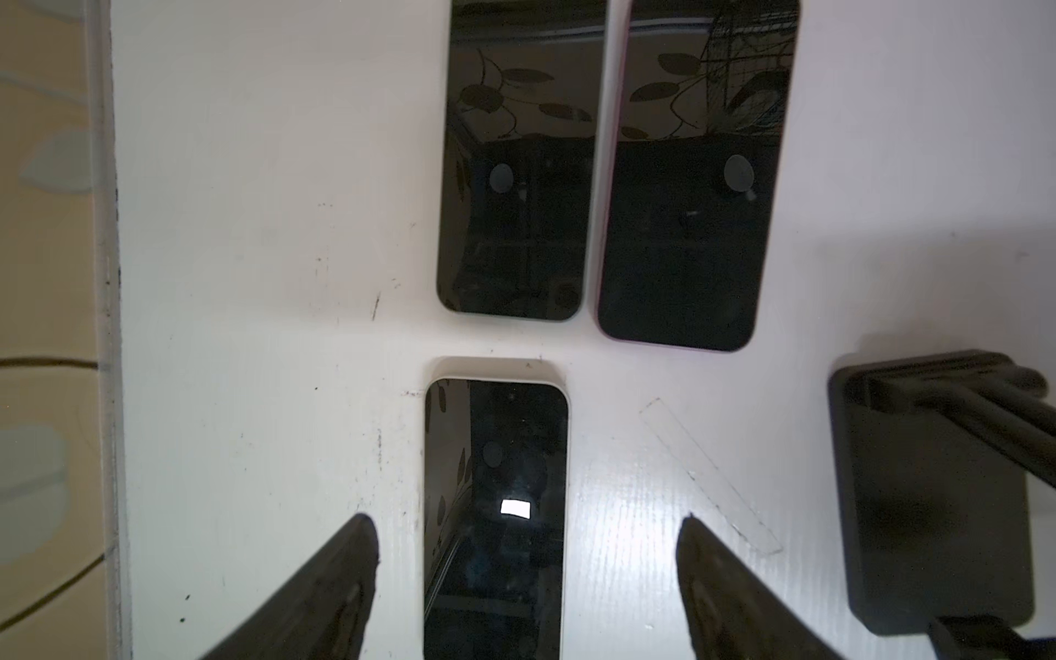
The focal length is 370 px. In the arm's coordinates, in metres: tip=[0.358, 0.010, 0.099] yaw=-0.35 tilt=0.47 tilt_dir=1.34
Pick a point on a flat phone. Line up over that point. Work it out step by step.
Flat phone: at (496, 440)
Spot straight below the gripper: (537, 440)
Error right in the picture ≈ -0.020 m
Error up in the picture ≈ -0.001 m
Picture right, in the arm's axes = (cos(yaw), sin(yaw)) = (cos(-0.35), sin(-0.35)) = (0.939, -0.343)
Picture up, in the arm's axes = (-sin(yaw), cos(yaw)) = (0.343, 0.939)
Move = error right × picture right + error up × picture up = -0.020 × (0.939, -0.343) + (-0.001) × (0.343, 0.939) = (-0.019, 0.006) m
Goal = tip + move = (0.358, 0.010) + (-0.019, 0.006) = (0.339, 0.016) m
Distance to move = √((-0.019)² + 0.006²) = 0.01992 m
Lined up already (within 0.02 m)? 0.01992 < 0.02, so yes
